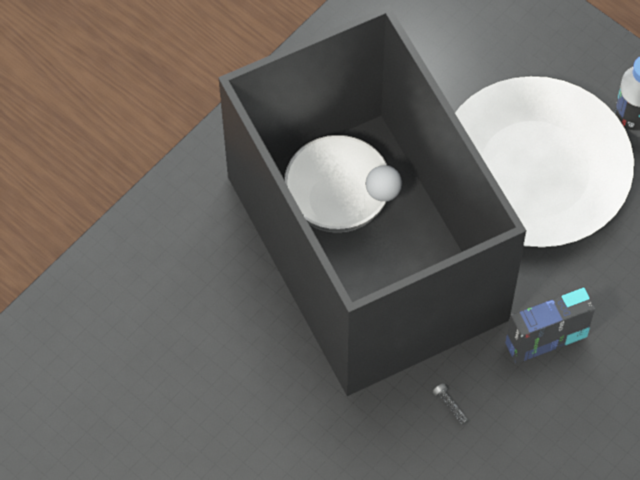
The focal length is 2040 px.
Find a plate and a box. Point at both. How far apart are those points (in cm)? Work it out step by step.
Plate: at (551, 155), depth ≈ 232.7 cm
Box: at (549, 325), depth ≈ 215.4 cm
Difference across the image ≈ 18.8 cm
Depth difference = 232.7 − 215.4 = 17.3 cm
Total distance = √(difference across the image² + depth difference²) = √(18.8² + 17.3²) = 25.5 cm
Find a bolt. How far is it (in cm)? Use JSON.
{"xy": [449, 402], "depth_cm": 218.5}
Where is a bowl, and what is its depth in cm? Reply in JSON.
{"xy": [334, 183], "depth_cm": 230.8}
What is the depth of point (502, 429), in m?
2.183
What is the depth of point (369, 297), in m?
2.010
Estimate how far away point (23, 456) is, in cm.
217.1
